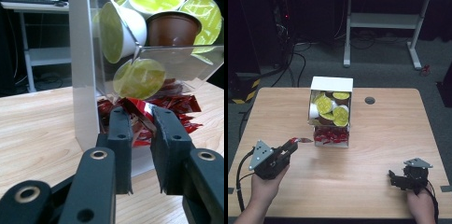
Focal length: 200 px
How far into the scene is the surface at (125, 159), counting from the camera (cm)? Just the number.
7.9

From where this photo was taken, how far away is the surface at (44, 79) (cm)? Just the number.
206.8

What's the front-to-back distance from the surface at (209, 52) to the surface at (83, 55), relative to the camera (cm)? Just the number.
6.1

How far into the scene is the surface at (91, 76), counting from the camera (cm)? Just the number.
23.6

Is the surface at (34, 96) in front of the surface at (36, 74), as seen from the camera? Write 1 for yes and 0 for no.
1

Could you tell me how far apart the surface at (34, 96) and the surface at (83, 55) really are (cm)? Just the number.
28.8

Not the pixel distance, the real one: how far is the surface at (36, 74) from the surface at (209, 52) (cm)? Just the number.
204.1

